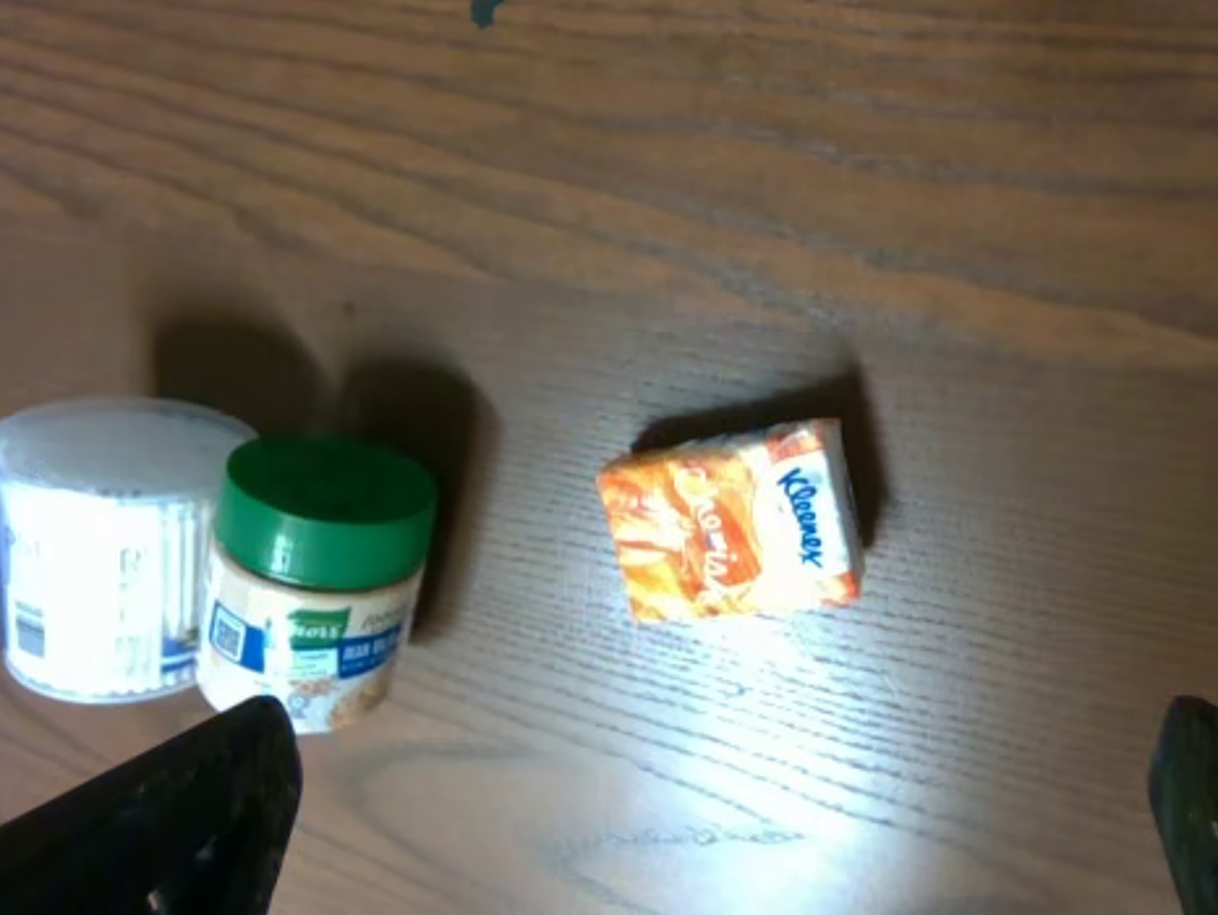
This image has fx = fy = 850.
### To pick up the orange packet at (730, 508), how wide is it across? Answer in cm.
Approximately 5 centimeters.

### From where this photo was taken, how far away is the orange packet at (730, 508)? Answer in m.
It's about 0.25 meters away.

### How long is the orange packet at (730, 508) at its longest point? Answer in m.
I'd guess 0.07 meters.

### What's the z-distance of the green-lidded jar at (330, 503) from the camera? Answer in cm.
Approximately 26 centimeters.

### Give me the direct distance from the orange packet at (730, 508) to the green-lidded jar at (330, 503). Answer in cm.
Straight line: 12 centimeters.

